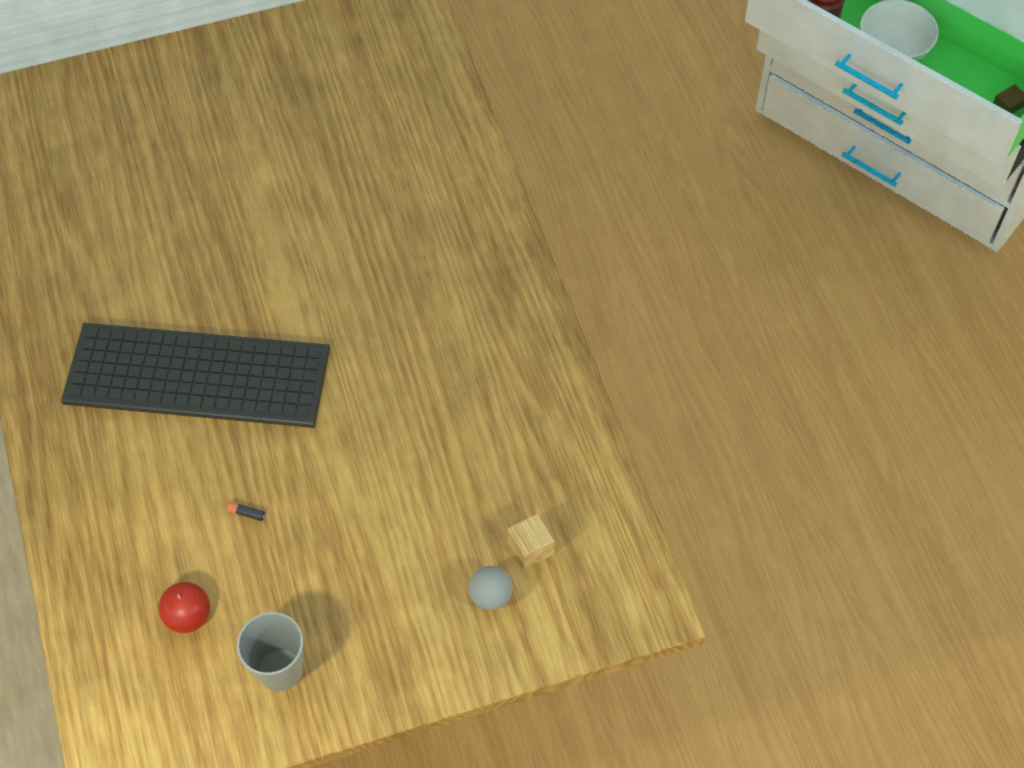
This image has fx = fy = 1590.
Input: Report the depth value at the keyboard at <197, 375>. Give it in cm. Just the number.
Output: 223
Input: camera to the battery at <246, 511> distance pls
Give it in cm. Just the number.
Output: 213
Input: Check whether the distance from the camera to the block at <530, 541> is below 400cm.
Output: yep
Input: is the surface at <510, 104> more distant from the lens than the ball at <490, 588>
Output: yep
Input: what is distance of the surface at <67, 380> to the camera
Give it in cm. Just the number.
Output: 223
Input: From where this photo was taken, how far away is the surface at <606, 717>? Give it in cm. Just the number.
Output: 284
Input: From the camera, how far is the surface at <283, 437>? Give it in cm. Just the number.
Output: 220
